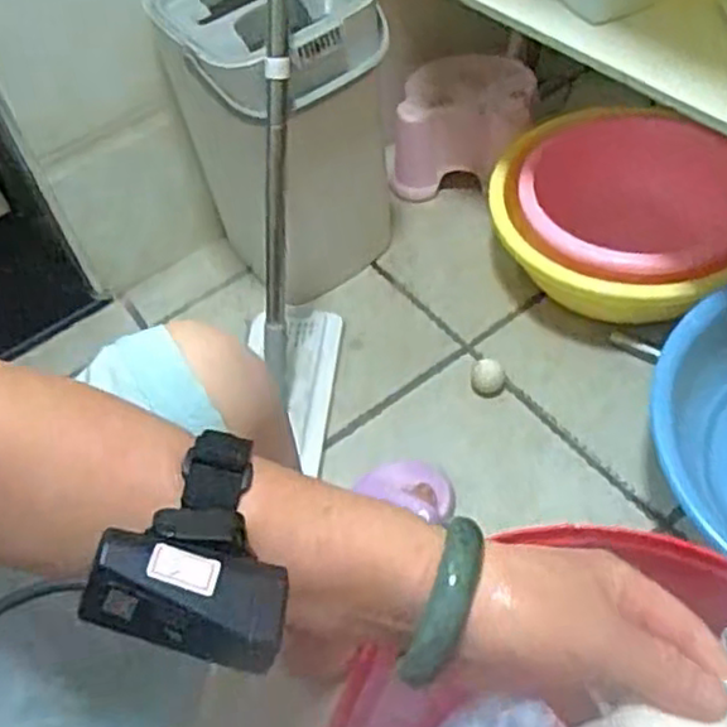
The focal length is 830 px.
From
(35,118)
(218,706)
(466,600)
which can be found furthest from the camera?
(35,118)

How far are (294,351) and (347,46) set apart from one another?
0.366 metres

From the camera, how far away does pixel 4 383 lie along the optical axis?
328mm

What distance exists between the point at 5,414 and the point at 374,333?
75.9 cm

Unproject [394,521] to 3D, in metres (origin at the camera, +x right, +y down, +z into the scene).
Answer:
(0.012, 0.061, 0.341)

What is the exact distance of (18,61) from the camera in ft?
2.828

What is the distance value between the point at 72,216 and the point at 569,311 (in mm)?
650

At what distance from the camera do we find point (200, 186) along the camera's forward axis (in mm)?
1063

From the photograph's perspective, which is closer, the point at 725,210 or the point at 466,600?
the point at 466,600

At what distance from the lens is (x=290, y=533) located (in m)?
0.332

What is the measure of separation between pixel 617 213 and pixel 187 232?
560 millimetres

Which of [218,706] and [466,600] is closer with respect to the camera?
[466,600]

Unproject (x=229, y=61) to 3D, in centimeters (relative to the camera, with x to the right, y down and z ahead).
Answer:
(-13.7, -30.9, 80.4)

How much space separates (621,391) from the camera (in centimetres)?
95.3

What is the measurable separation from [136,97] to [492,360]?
518 millimetres

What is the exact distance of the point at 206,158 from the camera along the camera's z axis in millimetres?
1028

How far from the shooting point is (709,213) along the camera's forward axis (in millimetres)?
911

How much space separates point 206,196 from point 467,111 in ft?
1.221

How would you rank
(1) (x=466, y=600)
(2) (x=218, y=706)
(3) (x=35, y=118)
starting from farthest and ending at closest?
(3) (x=35, y=118)
(2) (x=218, y=706)
(1) (x=466, y=600)

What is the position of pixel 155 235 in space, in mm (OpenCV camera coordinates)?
(-285, -180, 1107)

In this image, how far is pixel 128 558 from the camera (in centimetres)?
28.9

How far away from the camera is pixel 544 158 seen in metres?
1.026
